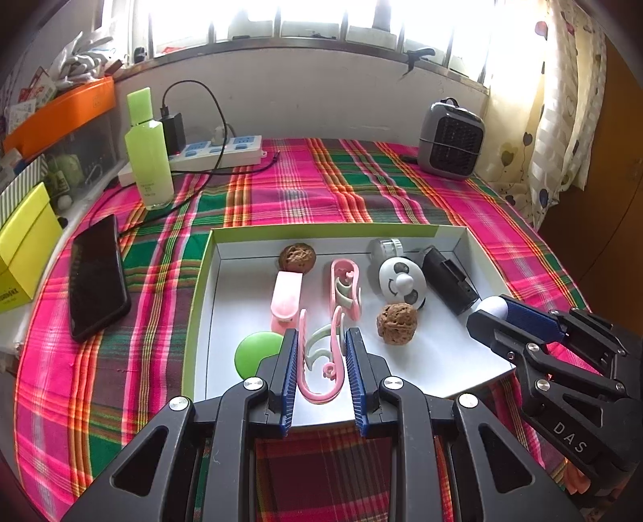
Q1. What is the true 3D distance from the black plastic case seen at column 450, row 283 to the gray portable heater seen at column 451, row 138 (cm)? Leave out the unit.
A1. 28.6

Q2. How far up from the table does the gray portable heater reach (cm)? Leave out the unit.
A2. 12.3

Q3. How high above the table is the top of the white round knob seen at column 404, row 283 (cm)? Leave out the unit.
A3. 2.7

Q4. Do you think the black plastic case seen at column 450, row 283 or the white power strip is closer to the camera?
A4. black plastic case

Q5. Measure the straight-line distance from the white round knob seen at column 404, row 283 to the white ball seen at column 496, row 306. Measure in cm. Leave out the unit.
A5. 7.0

